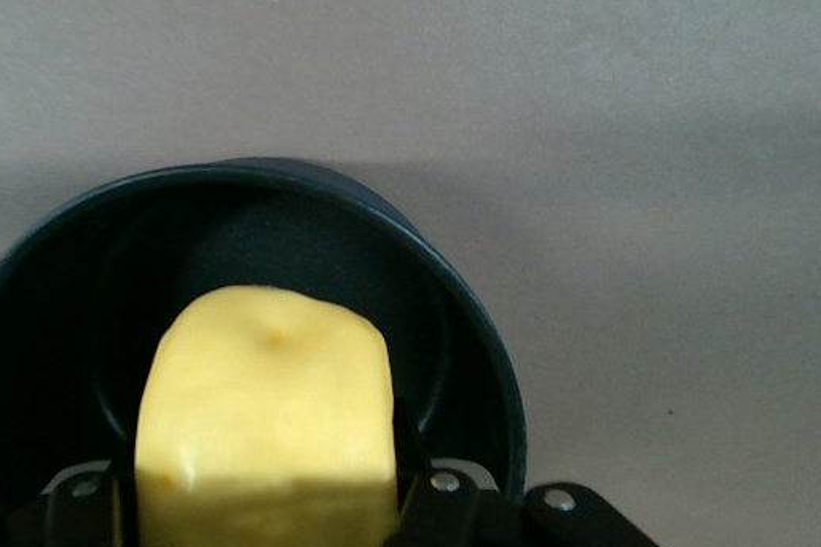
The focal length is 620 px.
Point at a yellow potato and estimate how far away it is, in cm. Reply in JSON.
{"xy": [268, 431], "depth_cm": 11.2}
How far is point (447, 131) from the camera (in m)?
0.24
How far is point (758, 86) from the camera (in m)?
0.23
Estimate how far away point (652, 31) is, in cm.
23.3
